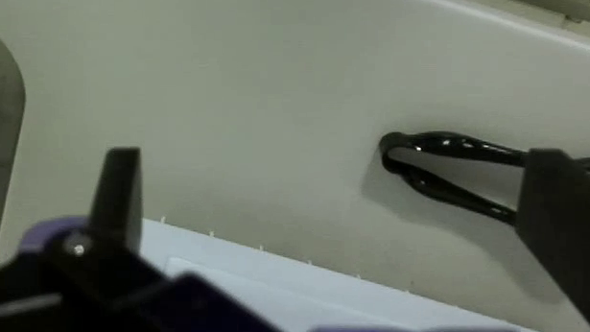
Estimate the real-world distance between the smooth counter seen at (x=191, y=66) and the surface at (x=288, y=219).
Approximately 12.5cm

Estimate the real-world distance between the surface at (x=576, y=146) and the surface at (x=11, y=288).
Approximately 42.6cm

Estimate the real-world distance between the surface at (x=482, y=218) and the surface at (x=18, y=57).
Approximately 32.4cm

